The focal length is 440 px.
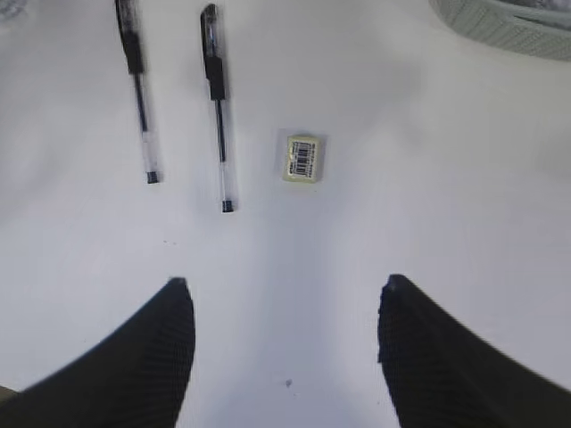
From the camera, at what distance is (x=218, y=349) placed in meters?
0.327

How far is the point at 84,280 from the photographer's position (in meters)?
0.339

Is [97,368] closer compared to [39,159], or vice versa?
[97,368]

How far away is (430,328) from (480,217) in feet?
0.771

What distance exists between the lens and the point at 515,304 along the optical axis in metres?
0.298

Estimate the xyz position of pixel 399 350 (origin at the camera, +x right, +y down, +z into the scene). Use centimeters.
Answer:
(2.6, 3.5, 10.1)

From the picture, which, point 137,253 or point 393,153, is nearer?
point 393,153

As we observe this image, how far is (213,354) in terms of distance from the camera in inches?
12.90

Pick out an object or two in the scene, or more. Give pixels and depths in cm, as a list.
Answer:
- eraser (302, 158): 30.4 cm

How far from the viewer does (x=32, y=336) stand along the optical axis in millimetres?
346

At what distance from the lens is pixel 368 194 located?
0.309 meters

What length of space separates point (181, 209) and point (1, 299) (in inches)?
6.48

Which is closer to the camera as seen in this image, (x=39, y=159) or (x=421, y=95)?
(x=421, y=95)

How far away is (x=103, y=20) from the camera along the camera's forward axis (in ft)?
1.091

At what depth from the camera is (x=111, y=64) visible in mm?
332

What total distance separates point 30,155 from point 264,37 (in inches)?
7.97

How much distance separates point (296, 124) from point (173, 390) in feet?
0.776

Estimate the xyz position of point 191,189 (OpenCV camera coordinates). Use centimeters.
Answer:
(-7.1, -0.6, 32.6)
